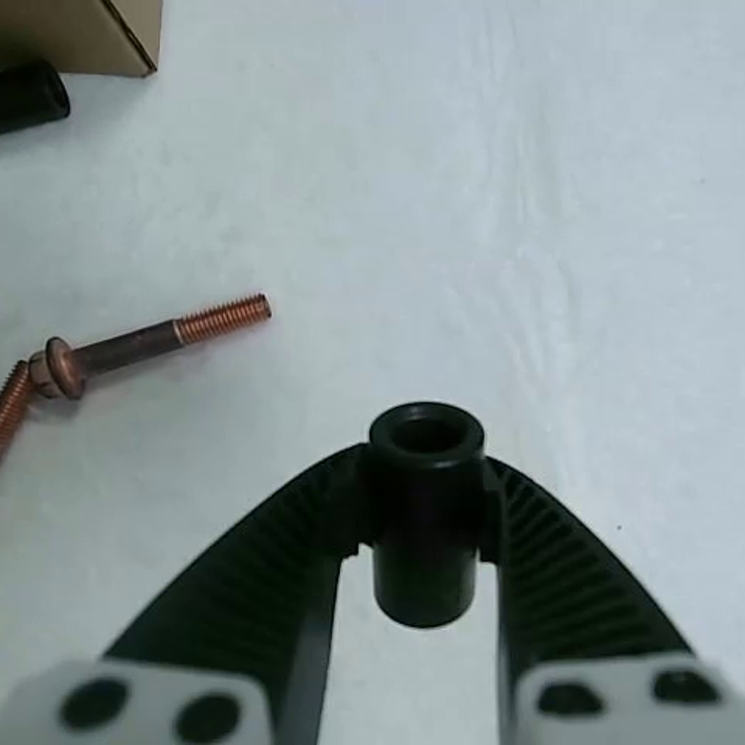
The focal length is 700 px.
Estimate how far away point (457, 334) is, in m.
0.233
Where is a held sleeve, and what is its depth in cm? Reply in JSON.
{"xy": [429, 520], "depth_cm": 12.3}
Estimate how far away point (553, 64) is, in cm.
24.2
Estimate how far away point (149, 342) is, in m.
0.221
